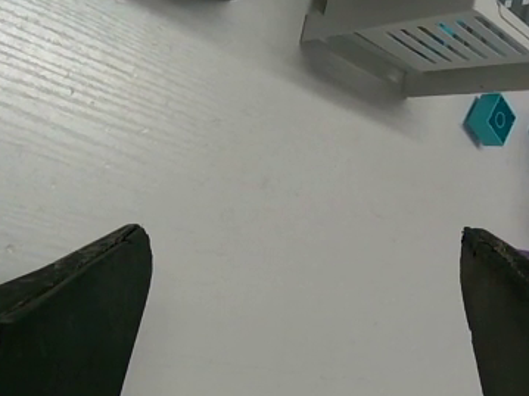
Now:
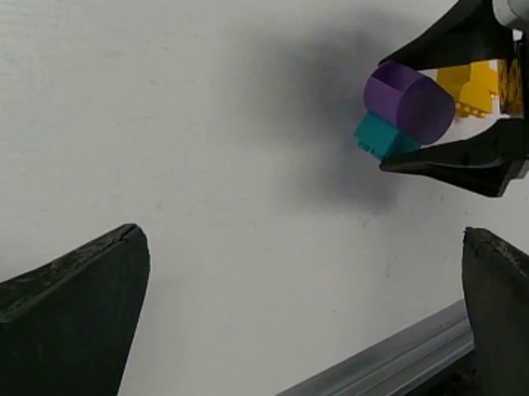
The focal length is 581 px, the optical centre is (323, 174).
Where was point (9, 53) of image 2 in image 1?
[333, 203]
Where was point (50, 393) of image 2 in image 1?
on the gripper
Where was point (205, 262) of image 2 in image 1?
[388, 375]
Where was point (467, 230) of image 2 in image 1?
on the gripper
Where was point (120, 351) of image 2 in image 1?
on the gripper
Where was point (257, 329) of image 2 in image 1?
out of view
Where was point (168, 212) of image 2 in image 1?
[378, 330]
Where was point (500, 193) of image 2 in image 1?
out of view
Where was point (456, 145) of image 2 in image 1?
out of view
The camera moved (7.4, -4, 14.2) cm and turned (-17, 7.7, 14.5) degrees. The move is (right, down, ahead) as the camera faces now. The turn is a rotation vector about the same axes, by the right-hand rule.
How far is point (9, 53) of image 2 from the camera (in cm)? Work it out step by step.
In image 1: (333, 203)
Lens distortion: small
Corrected for the turn = (333, 203) rotated by (17, -7.7, -14.5) degrees = (239, 35)
Parallax in x = 239 − 9 = 230 px
Pixels from centre = 239 − 323 = -84 px
Depth = (focal length × move right − pixels from centre × move ahead) / parallax = (581 × 7.4 − (-84) × 14.2) / 230 = (4299.4 − (-1192.8)) / 230 = 5492.2 / 230 = 23.9 cm
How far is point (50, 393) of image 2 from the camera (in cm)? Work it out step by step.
In image 1: it moves with the camera, so can't triangulate
Depth by eye ≈ 9.8 cm
